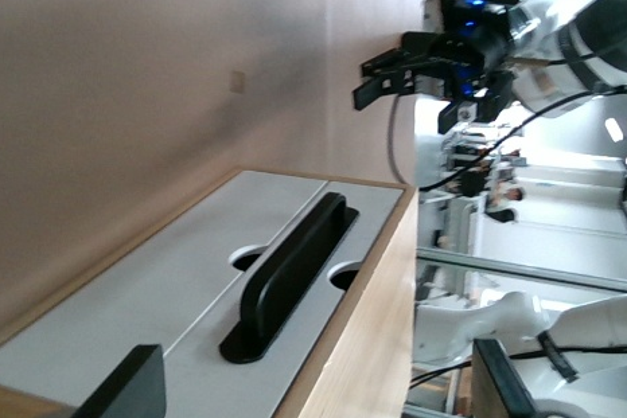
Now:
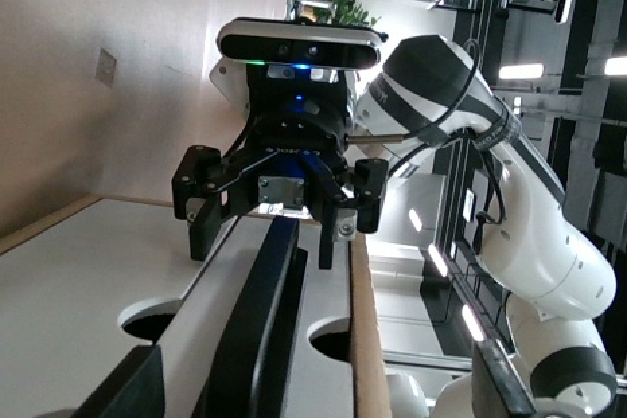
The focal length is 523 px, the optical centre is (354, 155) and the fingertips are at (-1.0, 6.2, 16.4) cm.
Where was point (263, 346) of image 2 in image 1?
[270, 283]
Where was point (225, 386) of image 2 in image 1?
[246, 302]
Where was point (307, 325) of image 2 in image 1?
[332, 266]
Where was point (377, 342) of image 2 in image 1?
[370, 276]
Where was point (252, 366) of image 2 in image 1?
[259, 292]
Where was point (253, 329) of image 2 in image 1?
[268, 273]
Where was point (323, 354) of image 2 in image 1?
[334, 285]
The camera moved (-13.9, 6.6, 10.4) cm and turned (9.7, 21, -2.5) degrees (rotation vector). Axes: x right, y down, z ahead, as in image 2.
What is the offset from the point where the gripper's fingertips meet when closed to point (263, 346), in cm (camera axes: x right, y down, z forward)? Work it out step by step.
Same point in image 1: (270, 283)
Lens distortion: small
Without the rotation = (270, 283) rotated by (-9.7, -21, 2.5) degrees = (27, 401)
Shift in x = 27 - 263 = -236 px
Pixels from centre = 27 - 354 = -327 px
Depth = (focal length * move right - pixels from centre * move ahead) / shift = (523 * (-13.9) - (-327) * 10.4) / (-236) = (-7269.7 - (-3400.8)) / (-236) = -3868.9 / (-236) = 16.4 cm
Right of the camera = (x - centre x) * depth / focal length = (263 - 354) * 16.4 / 523 = -2.9 cm
Down from the camera = (y - centre y) * depth / focal length = (346 - 155) * 16.4 / 523 = 6.0 cm
From the fingertips = (right, down, depth) - fingertips = (-2.9, 6.0, 16.4) - (-1.0, 6.2, 16.4) = (-1.9, -0.2, 0.0) cm
Would closing now pinch that exact spot? yes
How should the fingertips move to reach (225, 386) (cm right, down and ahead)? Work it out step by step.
Same point in image 1: (246, 302)
Lens distortion: small
Without the rotation = (246, 302) rotated by (-9.7, -21, 2.5) degrees = (-10, 429)
Shift in x = -10 - 225 = -235 px
Pixels from centre = -10 - 354 = -364 px
Depth = (focal length * move right - pixels from centre * move ahead) / shift = (523 * (-13.9) - (-364) * 10.4) / (-235) = (-7269.7 - (-3785.6)) / (-235) = -3484.1 / (-235) = 14.8 cm
Right of the camera = (x - centre x) * depth / focal length = (225 - 354) * 14.8 / 523 = -3.7 cm
Down from the camera = (y - centre y) * depth / focal length = (386 - 155) * 14.8 / 523 = 6.5 cm
From the fingertips = (right, down, depth) - fingertips = (-3.7, 6.5, 14.8) - (-1.0, 6.2, 16.4) = (-2.7, 0.3, -1.6) cm
Would closing now pinch that exact spot? maybe
